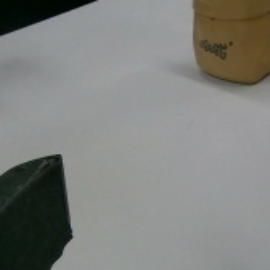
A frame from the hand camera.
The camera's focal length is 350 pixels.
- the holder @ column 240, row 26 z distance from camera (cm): 26.6
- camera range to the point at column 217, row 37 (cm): 28.4
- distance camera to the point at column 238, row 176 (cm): 21.1
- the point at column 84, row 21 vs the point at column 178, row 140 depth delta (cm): 31.4
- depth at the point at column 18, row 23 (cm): 138.3
